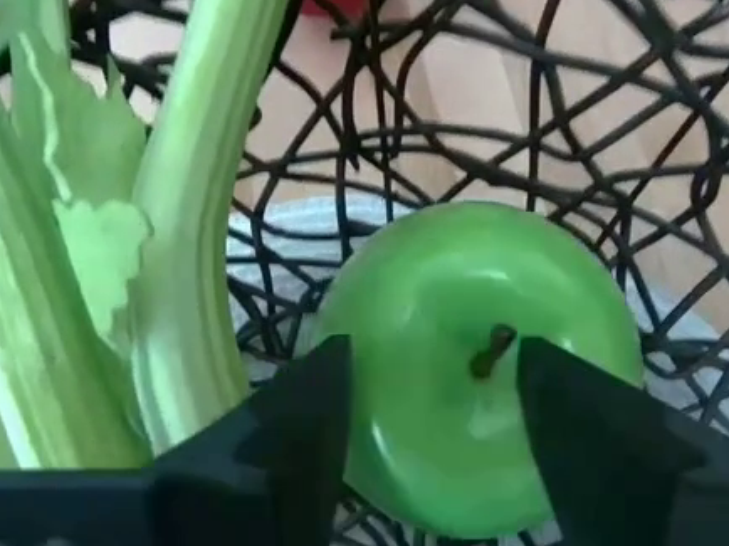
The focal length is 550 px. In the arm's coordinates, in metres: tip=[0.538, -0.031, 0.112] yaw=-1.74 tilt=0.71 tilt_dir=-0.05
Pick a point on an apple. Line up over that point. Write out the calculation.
Apple: pixel (467, 375)
Spot straight below the gripper: (438, 361)
Gap right in the picture ≈ 0.006 m
Gap up in the picture ≈ -0.003 m
Picture right, in the arm's axes = (cos(yaw), sin(yaw)) = (cos(-1.74), sin(-1.74)) = (-0.168, -0.986)
Picture up, in the arm's axes = (-sin(yaw), cos(yaw)) = (0.986, -0.168)
Move = gap right × picture right + gap up × picture up = 0.006 × (-0.168, -0.986) + (-0.003) × (0.986, -0.168) = (-0.004, -0.005) m
New position = tip + move = (0.538, -0.031) + (-0.004, -0.005) = (0.534, -0.036) m
Distance to move = √((-0.004)² + (-0.005)²) = 0.006 m
Lined up before moving (within 0.02 m)? 0.006 < 0.02, so yes
